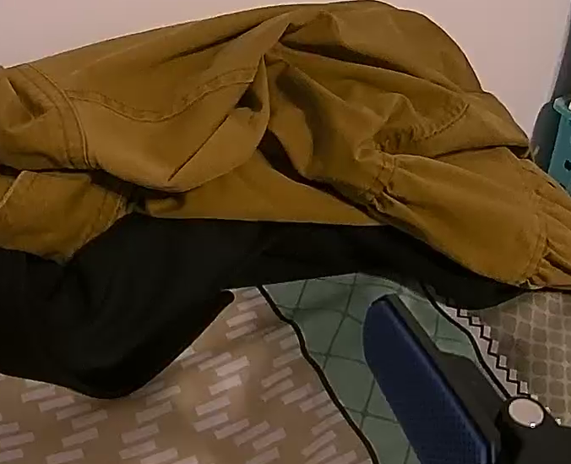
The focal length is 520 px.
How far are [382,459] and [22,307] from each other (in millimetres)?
176

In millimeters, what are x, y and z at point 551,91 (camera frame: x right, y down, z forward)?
(417, -188, 698)

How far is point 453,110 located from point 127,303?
22.3 centimetres

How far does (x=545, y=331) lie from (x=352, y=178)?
15.4 cm

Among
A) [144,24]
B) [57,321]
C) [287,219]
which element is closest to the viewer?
[57,321]

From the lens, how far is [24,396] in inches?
8.52

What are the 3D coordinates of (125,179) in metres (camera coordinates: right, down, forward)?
(-0.076, -0.025, 0.239)

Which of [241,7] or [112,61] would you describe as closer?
[112,61]

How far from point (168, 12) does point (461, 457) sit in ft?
1.073

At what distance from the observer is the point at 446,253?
11.08 inches

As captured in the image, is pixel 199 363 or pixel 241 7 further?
pixel 241 7

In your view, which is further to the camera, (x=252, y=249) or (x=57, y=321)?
(x=252, y=249)

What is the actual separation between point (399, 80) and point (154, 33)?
0.149m

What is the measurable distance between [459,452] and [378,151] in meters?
0.207

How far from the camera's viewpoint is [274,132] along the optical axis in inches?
10.55

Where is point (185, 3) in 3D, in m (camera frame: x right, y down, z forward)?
(-0.065, -0.156, 0.327)

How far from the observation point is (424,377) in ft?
0.307

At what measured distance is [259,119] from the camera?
262 mm

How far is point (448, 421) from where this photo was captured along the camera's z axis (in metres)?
0.084

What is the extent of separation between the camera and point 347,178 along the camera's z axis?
0.864 ft

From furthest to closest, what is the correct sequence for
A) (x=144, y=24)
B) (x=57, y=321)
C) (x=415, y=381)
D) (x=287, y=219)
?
(x=144, y=24) → (x=287, y=219) → (x=57, y=321) → (x=415, y=381)

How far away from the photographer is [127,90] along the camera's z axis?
243mm

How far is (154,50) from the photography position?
25.7 cm
